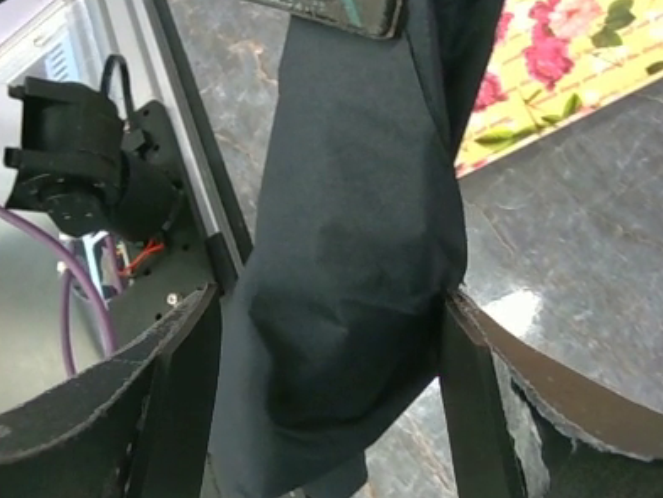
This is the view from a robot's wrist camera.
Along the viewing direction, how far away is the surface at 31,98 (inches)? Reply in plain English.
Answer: The surface at 31,98 sits about 16.2 inches away.
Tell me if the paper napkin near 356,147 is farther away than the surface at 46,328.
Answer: Nope
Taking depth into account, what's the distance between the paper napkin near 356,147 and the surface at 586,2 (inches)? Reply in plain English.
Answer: Roughly 14.0 inches in a straight line.
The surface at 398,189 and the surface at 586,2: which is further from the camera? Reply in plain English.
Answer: Looks like the surface at 586,2.
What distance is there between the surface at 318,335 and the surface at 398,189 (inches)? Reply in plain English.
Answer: It's about 1.4 inches.
